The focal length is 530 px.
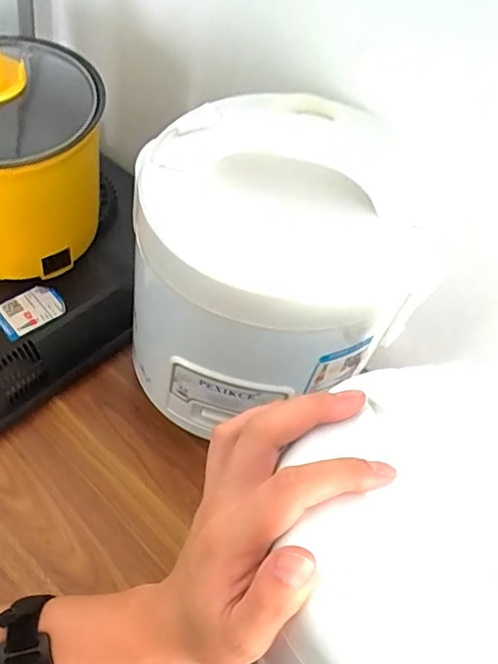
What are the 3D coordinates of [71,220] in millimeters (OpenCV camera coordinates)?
(-160, -90, 494)

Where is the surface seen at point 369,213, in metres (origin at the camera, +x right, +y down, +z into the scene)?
(0.070, -0.065, 0.415)

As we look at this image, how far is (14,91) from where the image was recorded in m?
0.467

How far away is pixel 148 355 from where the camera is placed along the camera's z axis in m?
0.473

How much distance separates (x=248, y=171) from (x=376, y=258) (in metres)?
0.105

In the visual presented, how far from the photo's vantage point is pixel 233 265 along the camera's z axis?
0.443 meters

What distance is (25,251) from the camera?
491 millimetres

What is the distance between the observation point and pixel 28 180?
1.461 feet

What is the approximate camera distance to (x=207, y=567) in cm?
24.8

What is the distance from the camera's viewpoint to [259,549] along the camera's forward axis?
243mm

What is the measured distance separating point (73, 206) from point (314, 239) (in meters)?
0.206

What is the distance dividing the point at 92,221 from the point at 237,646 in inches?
16.16

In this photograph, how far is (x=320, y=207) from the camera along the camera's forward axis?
0.416 metres

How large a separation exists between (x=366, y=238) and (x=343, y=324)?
0.225ft

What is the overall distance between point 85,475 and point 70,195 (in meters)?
0.236

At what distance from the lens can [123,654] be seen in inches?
10.24

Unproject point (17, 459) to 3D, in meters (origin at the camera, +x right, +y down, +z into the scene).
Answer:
(-0.212, 0.115, 0.450)

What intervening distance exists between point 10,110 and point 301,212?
0.334 metres
